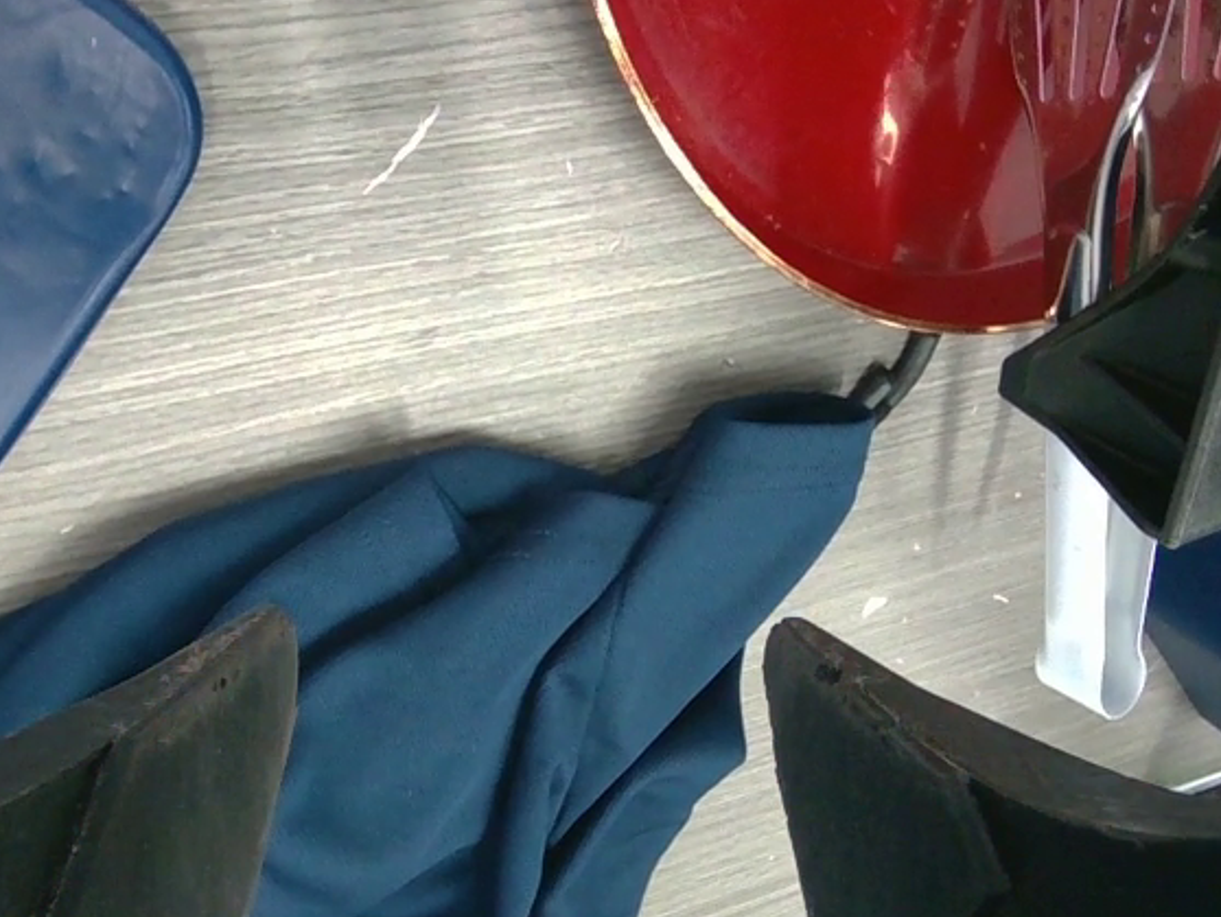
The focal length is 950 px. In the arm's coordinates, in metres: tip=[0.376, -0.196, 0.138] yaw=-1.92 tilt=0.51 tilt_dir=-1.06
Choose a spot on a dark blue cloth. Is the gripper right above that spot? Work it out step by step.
Dark blue cloth: at (526, 596)
Spot straight below the gripper: (376, 378)
Error right in the image: about 0.030 m
Error up in the image: about -0.054 m
Image right, in the arm's axes = (cos(yaw), sin(yaw)) = (cos(-1.92), sin(-1.92)) = (-0.342, -0.940)
Image up, in the arm's axes = (-sin(yaw), cos(yaw)) = (0.940, -0.342)
Move = error right * image right + error up * image up = 0.030 * (-0.342, -0.940) + (-0.054) * (0.940, -0.342) = (-0.061, -0.010) m
Target = tip + move = (0.376, -0.196) + (-0.061, -0.010) = (0.315, -0.206) m
Length of the move = sqrt((-0.061)^2 + (-0.010)^2) = 0.062 m
Lined up (within 0.02 m)? 0.062 >= 0.02, so no
